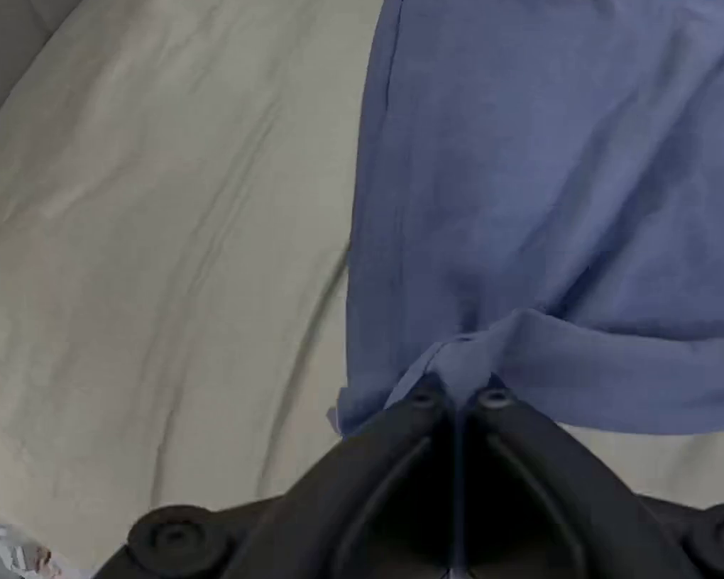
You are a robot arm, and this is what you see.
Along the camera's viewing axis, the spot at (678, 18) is 22 centimetres out.
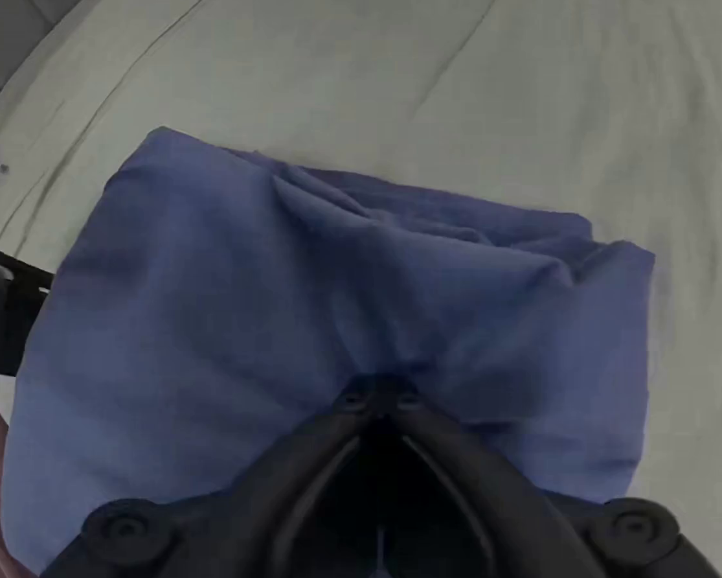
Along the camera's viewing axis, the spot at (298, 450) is 7 centimetres out.
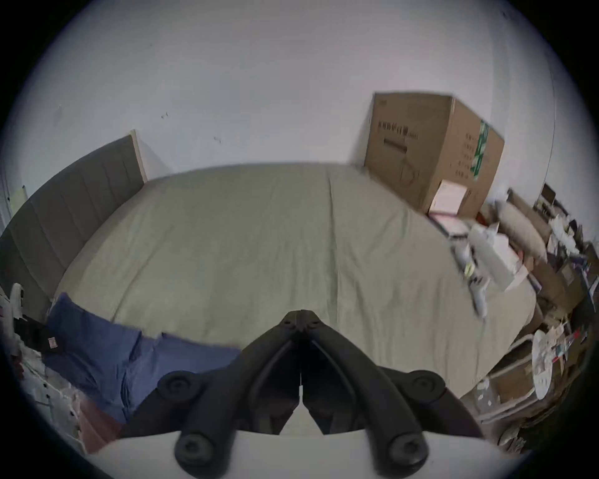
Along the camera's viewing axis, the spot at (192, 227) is 47 centimetres out.
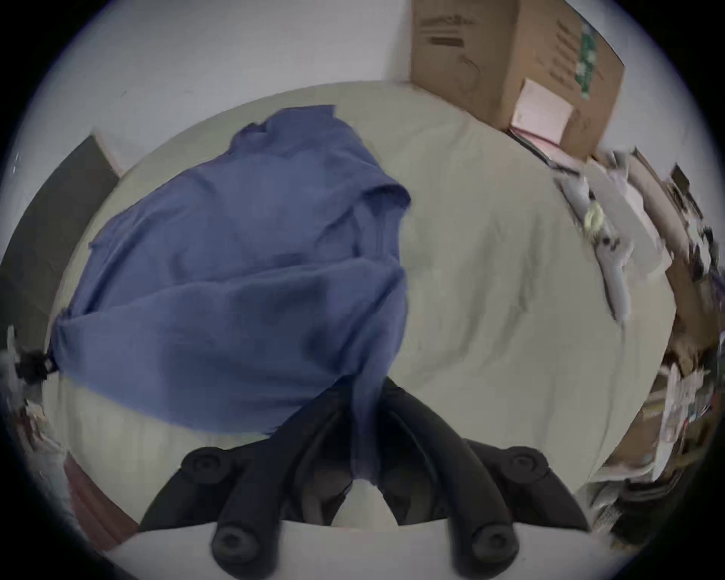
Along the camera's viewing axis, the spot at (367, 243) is 16 centimetres out.
